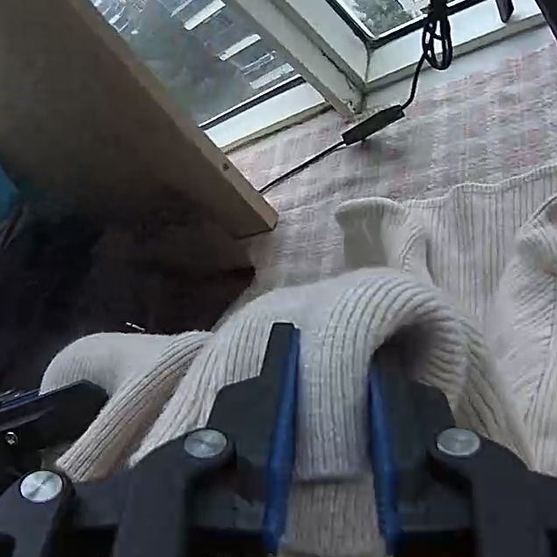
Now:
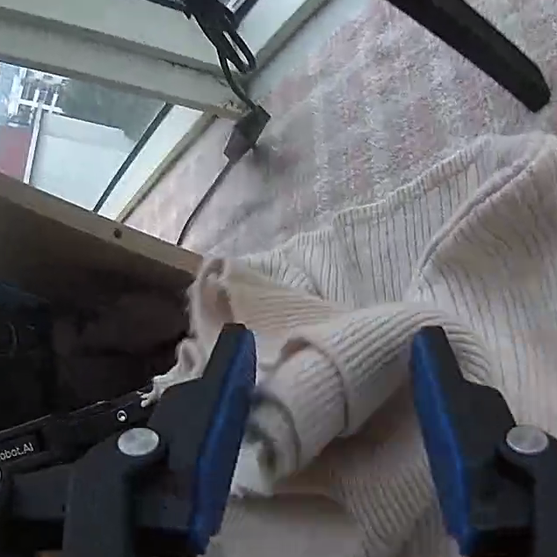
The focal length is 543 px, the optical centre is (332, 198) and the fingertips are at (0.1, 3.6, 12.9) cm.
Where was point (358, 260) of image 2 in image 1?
[472, 216]
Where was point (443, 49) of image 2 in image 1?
out of view
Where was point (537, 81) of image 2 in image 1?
out of view
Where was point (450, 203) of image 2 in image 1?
[552, 188]
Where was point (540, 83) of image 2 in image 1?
out of view
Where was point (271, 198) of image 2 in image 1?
[377, 176]
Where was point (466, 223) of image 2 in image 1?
out of view
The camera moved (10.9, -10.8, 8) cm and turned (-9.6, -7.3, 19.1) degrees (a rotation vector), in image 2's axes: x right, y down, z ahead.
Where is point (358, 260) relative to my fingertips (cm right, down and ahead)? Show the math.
In image 1: (472, 216)
Lens distortion: small
Without the rotation = (472, 216) rotated by (9.6, 7.3, -19.1) degrees = (533, 63)
Shift in y = 63 − 260 = -197 px
Pixels from centre = 63 − 198 = -135 px
Depth = (focal length × move down − pixels from centre × move ahead) ÷ shift = (543 × (-10.8) − (-135) × 8) ÷ (-197) = (-5864.4 − (-1080)) ÷ (-197) = -4784.4 ÷ (-197) = 24.3 cm
Right of the camera = (x − centre x) × depth ÷ focal length = (358 − 332) × 24.3 ÷ 543 = 1.2 cm
Down from the camera = (y − centre y) × depth ÷ focal length = (260 − 198) × 24.3 ÷ 543 = 2.8 cm
From the fingertips = (right, down, depth) − fingertips = (1.2, 2.8, 24.3) − (0.1, 3.6, 12.9) = (1.1, -0.8, 11.4) cm
If I closed now, would that point be between the fingertips? no
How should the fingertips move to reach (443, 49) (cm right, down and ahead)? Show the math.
In image 1: out of view, so can't triangulate
Depth ≈ 22.9 cm
Right of the camera ≈ 4.9 cm
Down from the camera ≈ -6.5 cm
From the fingertips = (right, down, depth) − fingertips = (4.9, -6.5, 22.9) − (0.1, 3.6, 12.9) = (4.8, -10.1, 10.0) cm
If I closed now, would that point be between the fingertips? no
